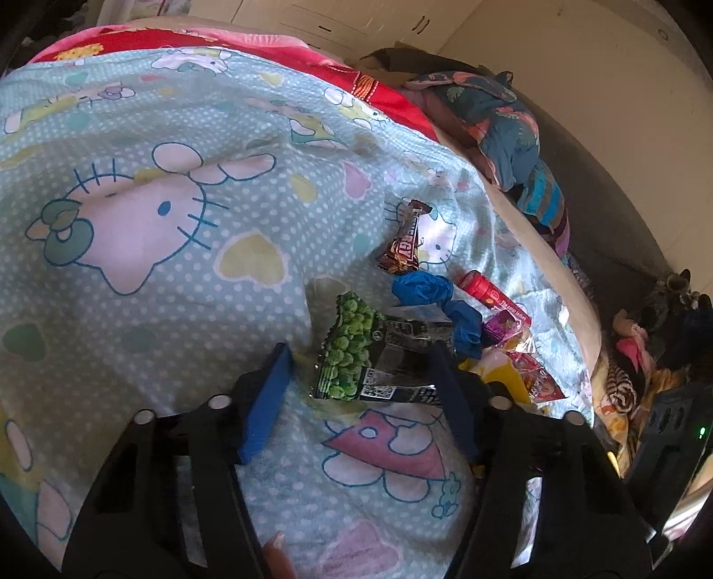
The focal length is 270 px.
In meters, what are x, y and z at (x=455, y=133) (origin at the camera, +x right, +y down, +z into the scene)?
(0.458, -0.695, 1.074)

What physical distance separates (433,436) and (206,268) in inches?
5.22

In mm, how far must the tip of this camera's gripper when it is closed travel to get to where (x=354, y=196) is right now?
117

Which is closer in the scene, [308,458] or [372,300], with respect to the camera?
[308,458]

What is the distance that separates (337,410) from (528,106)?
7.474 ft

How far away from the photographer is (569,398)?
0.249m

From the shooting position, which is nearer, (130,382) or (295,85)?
(130,382)

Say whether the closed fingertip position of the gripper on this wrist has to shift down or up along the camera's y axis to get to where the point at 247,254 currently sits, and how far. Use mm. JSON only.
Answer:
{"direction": "up", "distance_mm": 47}

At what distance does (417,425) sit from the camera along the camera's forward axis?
11.6 centimetres

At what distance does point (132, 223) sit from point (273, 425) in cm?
10.6

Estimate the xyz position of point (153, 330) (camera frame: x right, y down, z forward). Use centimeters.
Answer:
(-8.1, 1.9, 8.7)

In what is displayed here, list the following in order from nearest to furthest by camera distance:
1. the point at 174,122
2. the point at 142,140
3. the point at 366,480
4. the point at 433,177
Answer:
the point at 366,480 < the point at 142,140 < the point at 174,122 < the point at 433,177

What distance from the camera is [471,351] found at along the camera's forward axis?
0.158m

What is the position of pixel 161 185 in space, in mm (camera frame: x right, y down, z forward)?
(-94, -47, 102)

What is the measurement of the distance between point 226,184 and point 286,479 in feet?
0.431

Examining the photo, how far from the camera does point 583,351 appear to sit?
47.5 cm

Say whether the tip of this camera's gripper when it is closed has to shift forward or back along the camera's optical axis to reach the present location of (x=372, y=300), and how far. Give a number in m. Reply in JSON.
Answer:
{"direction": "forward", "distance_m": 0.038}

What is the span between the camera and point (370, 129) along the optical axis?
35.0cm

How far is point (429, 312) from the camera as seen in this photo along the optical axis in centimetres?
14.2

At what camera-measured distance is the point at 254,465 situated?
7.6 cm

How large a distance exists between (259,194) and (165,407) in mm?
104

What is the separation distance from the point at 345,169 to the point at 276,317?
0.419 feet

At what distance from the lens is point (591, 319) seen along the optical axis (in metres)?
0.766

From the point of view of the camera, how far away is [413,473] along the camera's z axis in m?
0.101

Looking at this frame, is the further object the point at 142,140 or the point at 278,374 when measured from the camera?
the point at 142,140

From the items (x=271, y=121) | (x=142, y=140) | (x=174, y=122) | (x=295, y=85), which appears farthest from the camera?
(x=295, y=85)

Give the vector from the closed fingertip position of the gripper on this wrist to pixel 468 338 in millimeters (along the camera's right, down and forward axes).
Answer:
(70, 0, 29)
